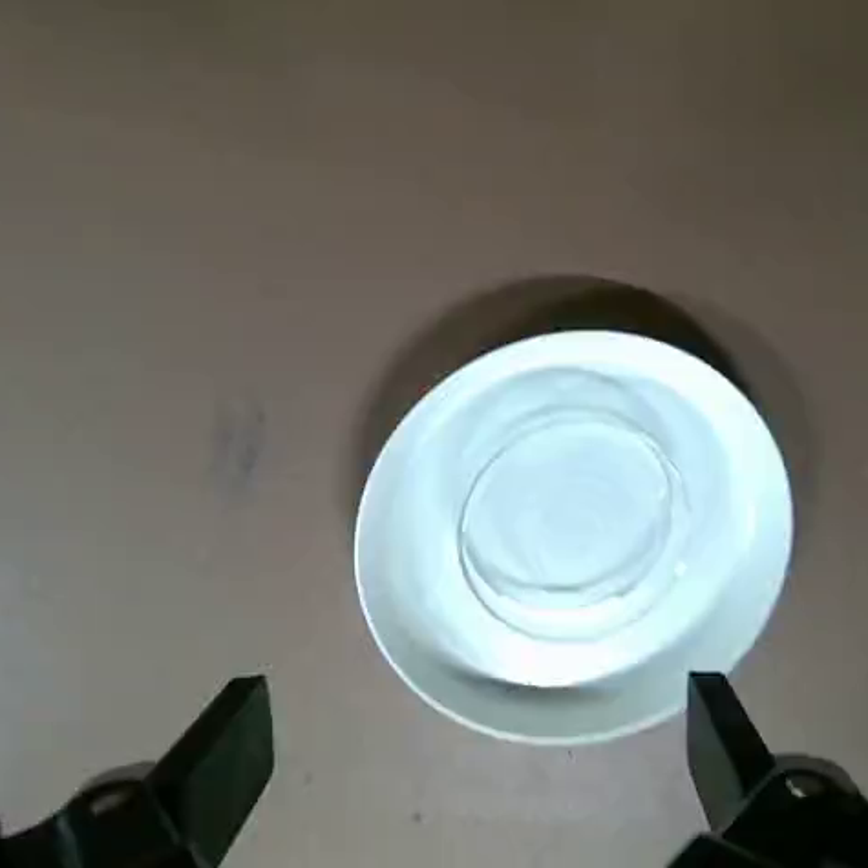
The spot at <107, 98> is 0 millimeters above the table.
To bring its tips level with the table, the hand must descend 150 millimeters.
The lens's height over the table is 286 millimeters.
